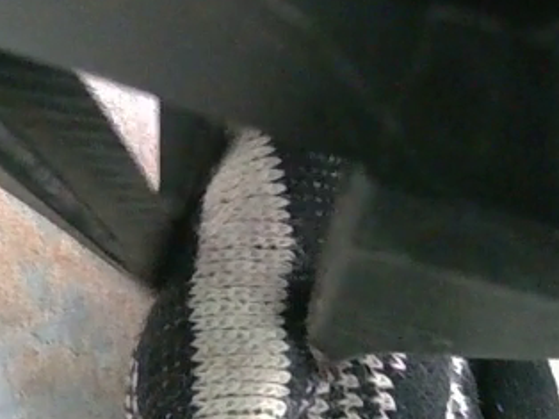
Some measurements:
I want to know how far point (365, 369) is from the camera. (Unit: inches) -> 3.6in
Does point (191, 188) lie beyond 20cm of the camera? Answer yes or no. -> no
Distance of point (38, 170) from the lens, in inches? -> 2.6in
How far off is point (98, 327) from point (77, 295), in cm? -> 0.7cm
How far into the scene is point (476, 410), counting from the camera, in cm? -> 12.7cm
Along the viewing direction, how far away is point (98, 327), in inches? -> 4.7in
